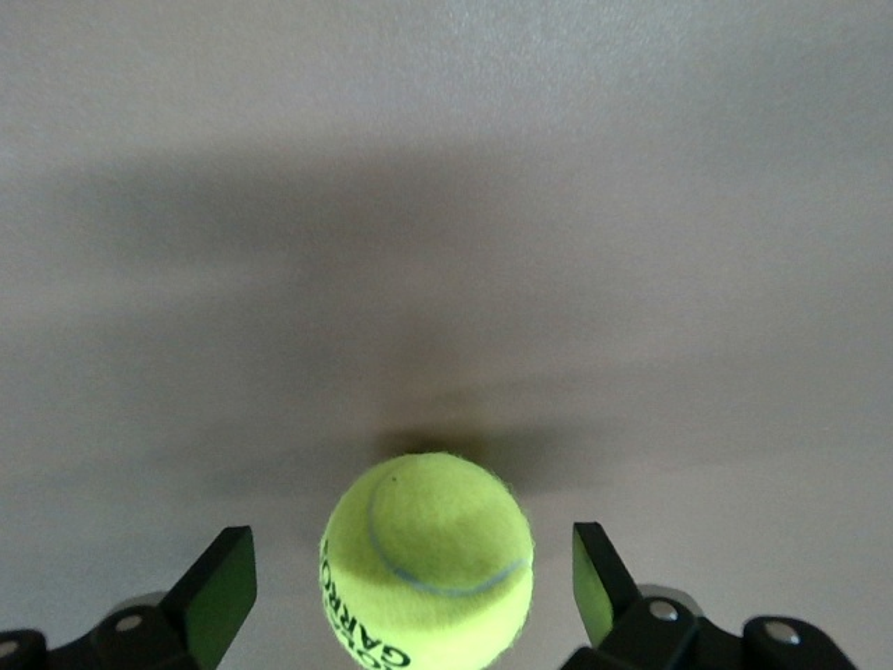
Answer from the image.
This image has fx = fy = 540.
<question>How far left or right should I steer the arm to line up with the fuzzy yellow tennis ball in cm? Answer in a sentence.</question>
<answer>It's 0.4 cm right.</answer>
